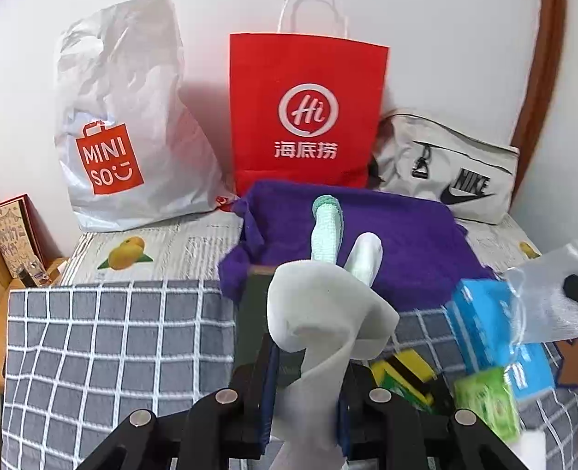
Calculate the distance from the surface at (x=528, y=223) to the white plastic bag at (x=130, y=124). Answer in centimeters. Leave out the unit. 91.5
